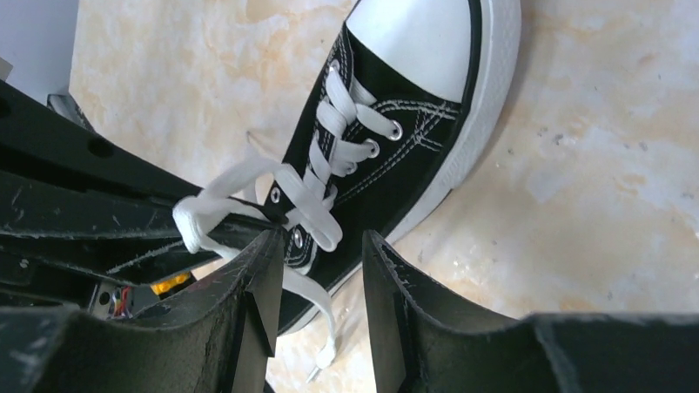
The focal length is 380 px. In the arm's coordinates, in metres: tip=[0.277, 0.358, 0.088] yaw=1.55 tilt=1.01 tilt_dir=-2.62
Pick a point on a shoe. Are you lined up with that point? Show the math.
Shoe: at (405, 101)
Where the gripper would land, going straight down: (382, 223)
Offset right in the image ≈ 0.020 m
Offset up in the image ≈ 0.055 m
Image right, in the arm's axes = (cos(yaw), sin(yaw)) = (cos(1.55), sin(1.55)) = (0.021, 1.000)
Image up, in the arm's axes = (-sin(yaw), cos(yaw)) = (-1.000, 0.021)
Move = offset right × image right + offset up × image up = 0.020 × (0.021, 1.000) + 0.055 × (-1.000, 0.021) = (-0.055, 0.021) m
New position = tip + move = (0.277, 0.358) + (-0.055, 0.021) = (0.222, 0.379) m
Length of the move = √((-0.055)² + 0.021²) = 0.059 m
Lined up (within 0.02 m)? 0.059 ≥ 0.02, so no
